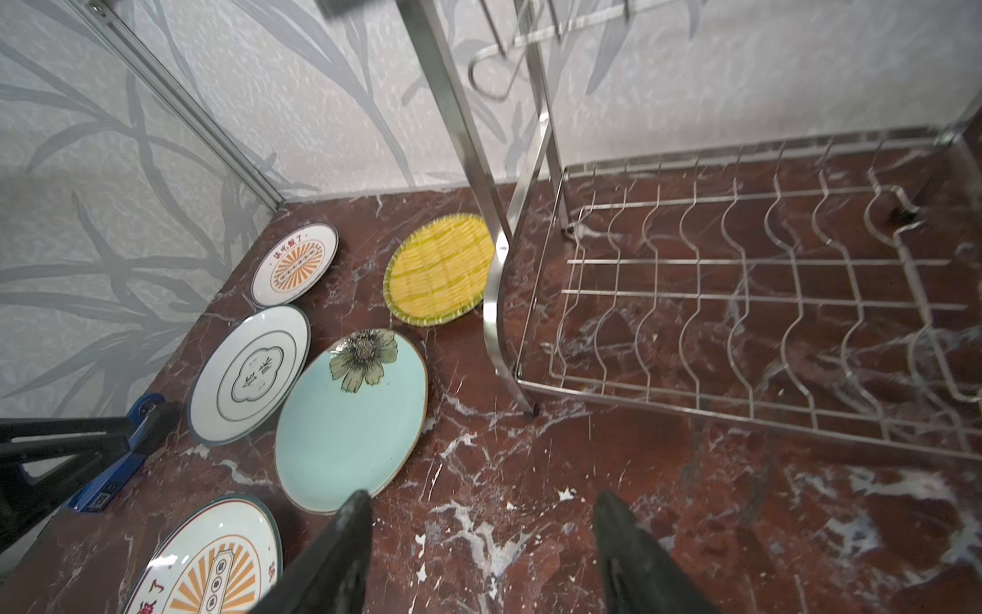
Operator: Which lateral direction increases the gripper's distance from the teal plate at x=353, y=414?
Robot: right
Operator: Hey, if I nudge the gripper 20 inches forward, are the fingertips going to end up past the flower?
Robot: yep
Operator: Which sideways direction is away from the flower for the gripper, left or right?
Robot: right
